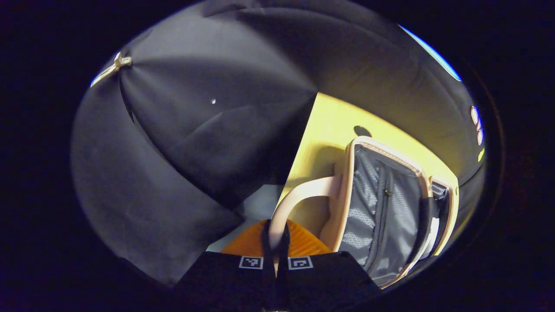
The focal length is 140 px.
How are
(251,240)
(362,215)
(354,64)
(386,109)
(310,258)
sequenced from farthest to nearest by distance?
(386,109) > (354,64) > (362,215) > (251,240) > (310,258)

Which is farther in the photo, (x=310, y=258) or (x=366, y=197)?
(x=366, y=197)

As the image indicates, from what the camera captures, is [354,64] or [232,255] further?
[354,64]

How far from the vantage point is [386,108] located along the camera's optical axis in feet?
1.167

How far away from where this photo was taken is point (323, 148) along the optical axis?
298 mm

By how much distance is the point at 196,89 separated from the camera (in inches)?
9.89

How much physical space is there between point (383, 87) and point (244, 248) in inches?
20.25

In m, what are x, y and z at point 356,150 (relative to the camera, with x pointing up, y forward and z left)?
(0.015, 0.202, -0.122)

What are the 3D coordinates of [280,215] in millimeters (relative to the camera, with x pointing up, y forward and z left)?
(-59, 120, 0)

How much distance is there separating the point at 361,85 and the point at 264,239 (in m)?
0.487

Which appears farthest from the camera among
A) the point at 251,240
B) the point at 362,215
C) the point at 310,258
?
the point at 362,215

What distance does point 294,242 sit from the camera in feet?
0.296

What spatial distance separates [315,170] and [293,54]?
14.76 inches

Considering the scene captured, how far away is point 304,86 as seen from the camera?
41.6 centimetres

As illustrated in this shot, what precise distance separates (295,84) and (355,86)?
0.201 metres

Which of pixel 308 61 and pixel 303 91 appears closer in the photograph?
pixel 308 61

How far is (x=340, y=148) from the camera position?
0.304 meters

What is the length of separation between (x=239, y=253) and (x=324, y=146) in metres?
0.280

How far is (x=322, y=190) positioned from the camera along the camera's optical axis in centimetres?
15.9

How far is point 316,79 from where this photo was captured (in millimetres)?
380

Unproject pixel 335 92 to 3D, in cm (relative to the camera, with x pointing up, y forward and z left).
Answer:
(25.8, 40.8, -19.0)

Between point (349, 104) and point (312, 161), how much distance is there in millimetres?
317

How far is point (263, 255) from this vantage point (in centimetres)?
7.0
